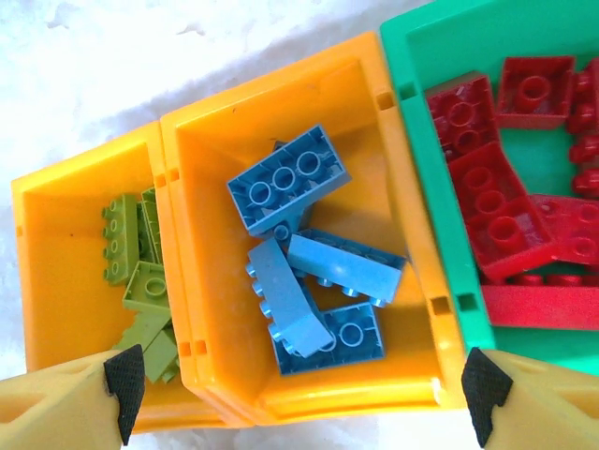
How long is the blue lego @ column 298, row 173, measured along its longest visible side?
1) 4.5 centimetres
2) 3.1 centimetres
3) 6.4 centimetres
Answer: 3
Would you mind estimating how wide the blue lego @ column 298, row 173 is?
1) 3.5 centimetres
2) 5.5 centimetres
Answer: 1
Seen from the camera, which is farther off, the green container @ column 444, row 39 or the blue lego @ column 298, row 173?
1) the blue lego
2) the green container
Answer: 1
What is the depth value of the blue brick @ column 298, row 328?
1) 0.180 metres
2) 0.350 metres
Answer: 1
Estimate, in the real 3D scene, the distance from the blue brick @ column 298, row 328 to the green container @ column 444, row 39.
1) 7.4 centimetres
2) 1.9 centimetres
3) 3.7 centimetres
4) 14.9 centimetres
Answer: 4
